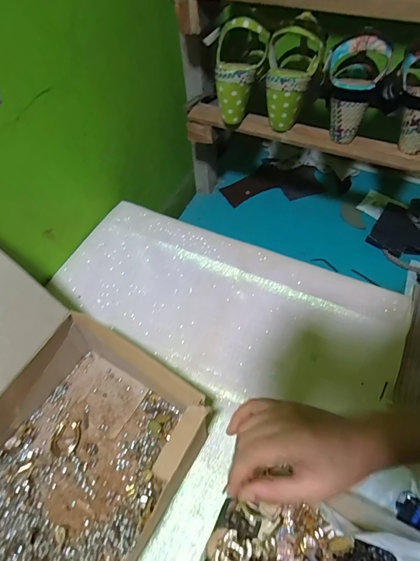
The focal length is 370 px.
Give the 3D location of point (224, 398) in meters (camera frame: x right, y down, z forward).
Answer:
(0.019, 0.152, 0.478)

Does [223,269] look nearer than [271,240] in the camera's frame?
Yes

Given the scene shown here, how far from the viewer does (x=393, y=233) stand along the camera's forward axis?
739 mm

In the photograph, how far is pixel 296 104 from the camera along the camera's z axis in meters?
0.561

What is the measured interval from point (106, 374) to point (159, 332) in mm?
93

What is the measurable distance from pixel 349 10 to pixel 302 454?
49.9 centimetres

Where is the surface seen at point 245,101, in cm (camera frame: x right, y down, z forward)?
(5.5, -27.9, 58.0)

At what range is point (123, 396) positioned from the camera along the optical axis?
1.563ft

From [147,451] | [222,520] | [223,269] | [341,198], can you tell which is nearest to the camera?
[222,520]

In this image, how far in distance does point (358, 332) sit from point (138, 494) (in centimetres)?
34.4

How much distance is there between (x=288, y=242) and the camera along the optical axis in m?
0.777

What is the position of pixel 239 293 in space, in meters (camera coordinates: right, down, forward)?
(0.044, 0.019, 0.555)

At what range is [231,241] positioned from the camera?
0.602m

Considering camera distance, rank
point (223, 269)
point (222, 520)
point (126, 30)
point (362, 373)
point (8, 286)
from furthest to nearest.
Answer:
point (126, 30) → point (223, 269) → point (362, 373) → point (8, 286) → point (222, 520)

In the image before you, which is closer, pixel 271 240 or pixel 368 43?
pixel 368 43

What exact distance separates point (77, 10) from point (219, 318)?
561mm

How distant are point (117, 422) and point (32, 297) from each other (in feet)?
0.606

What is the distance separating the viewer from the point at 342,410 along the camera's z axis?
1.538 feet

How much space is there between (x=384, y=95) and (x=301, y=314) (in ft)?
1.218

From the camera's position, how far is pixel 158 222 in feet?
2.072

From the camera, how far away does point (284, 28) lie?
529 millimetres

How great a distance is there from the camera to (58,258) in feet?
1.934

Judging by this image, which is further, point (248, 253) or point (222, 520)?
point (248, 253)
